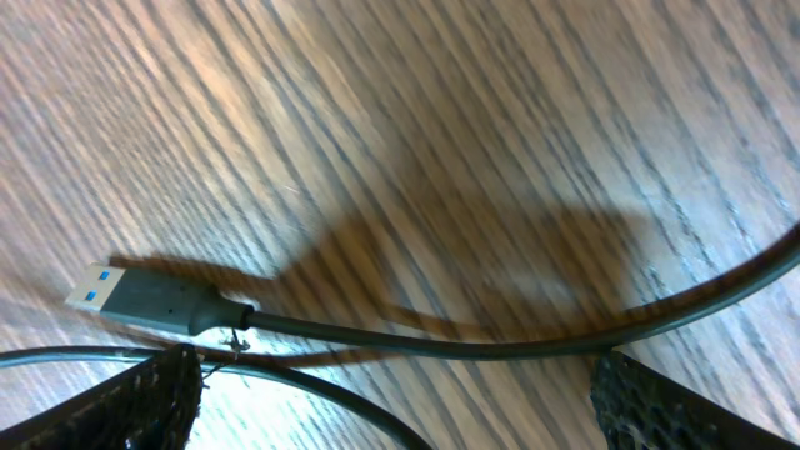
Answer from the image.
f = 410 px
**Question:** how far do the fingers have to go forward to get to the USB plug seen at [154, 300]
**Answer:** The USB plug seen at [154, 300] is 0.018 m ahead.

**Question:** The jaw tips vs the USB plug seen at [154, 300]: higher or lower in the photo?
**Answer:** The jaw tips are lower in the photo.

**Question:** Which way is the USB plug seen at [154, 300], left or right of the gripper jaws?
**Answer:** I'm going with left.

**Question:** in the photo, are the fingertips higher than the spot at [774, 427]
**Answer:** Yes.

